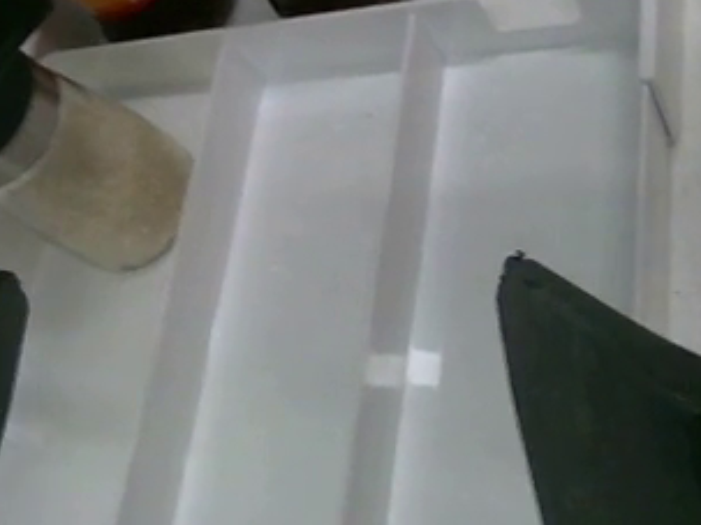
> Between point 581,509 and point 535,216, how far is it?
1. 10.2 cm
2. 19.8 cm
2.
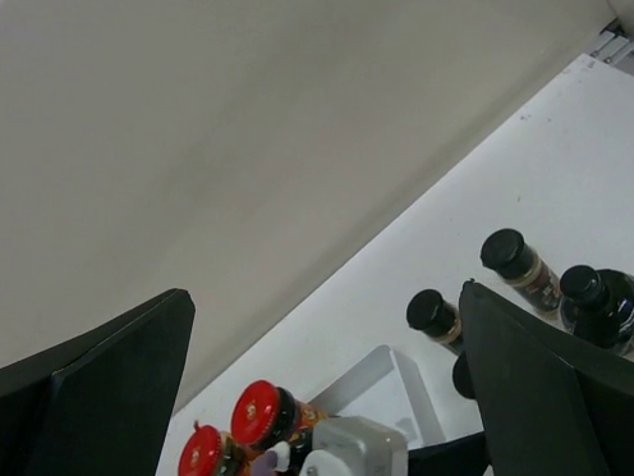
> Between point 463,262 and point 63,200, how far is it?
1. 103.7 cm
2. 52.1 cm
2.
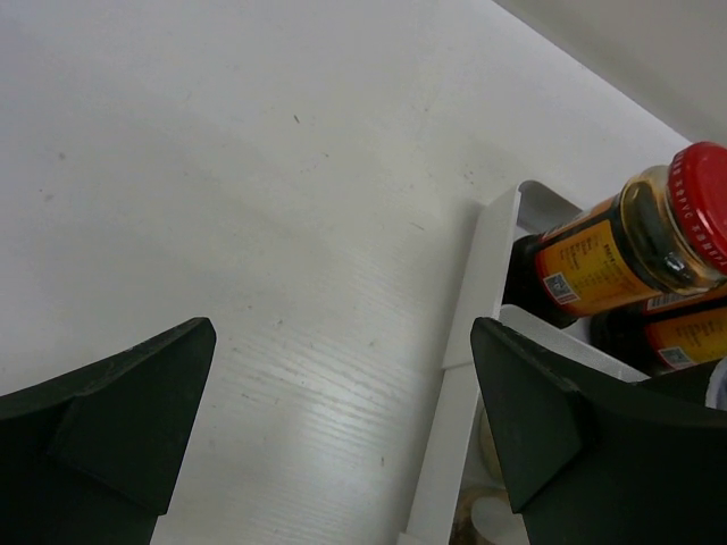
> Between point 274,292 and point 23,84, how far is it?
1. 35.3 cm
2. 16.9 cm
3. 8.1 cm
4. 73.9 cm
2.
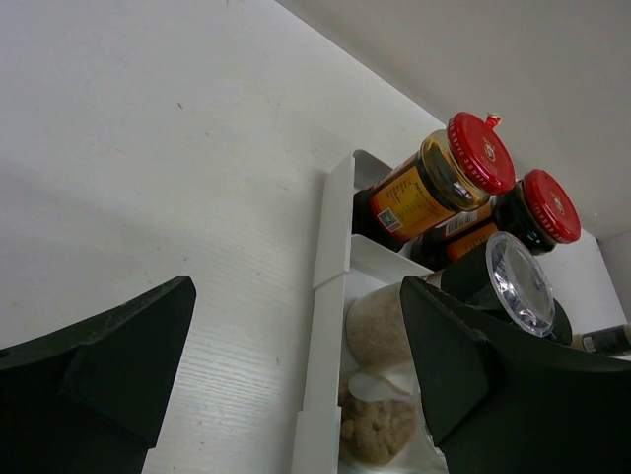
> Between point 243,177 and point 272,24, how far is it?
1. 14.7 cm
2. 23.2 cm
2.
